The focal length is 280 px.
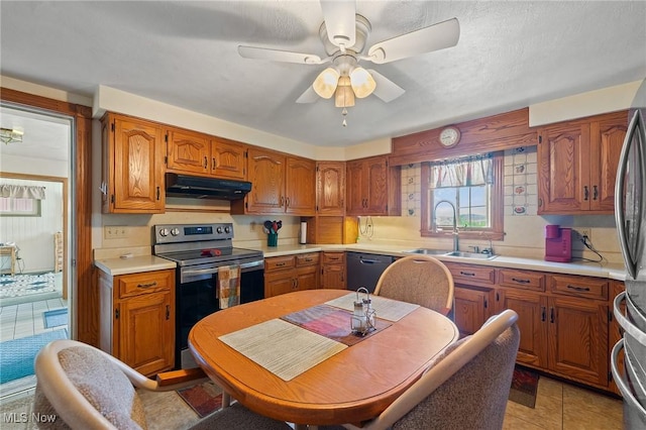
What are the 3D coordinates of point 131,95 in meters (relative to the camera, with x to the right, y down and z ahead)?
(-1.58, -0.99, 2.32)

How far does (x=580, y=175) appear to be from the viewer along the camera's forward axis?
7.41 feet

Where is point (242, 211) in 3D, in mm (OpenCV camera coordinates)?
(-904, -40, 3164)

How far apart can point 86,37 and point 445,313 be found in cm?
258

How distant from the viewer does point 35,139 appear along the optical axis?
12.5 feet

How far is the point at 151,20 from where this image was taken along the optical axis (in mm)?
1433

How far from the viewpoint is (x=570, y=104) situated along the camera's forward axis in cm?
229

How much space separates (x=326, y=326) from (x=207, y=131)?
2343 mm

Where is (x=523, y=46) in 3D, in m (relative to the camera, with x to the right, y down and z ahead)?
(1.15, -0.97, 1.62)

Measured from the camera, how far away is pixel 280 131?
3.27m

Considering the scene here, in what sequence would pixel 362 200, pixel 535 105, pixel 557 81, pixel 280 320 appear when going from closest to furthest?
pixel 280 320
pixel 557 81
pixel 535 105
pixel 362 200

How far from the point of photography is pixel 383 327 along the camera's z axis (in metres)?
1.28

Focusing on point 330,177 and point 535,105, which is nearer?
point 535,105

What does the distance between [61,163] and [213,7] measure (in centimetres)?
551

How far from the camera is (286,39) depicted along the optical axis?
1.56m

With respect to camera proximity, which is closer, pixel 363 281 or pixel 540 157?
pixel 540 157

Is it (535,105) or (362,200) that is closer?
(535,105)

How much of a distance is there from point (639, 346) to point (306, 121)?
2.72m

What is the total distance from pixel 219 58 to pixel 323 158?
228cm

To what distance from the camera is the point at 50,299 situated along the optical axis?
4.35 metres

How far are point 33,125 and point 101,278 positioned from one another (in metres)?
2.39

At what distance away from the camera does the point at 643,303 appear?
110 cm

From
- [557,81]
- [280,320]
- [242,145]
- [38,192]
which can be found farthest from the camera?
[38,192]
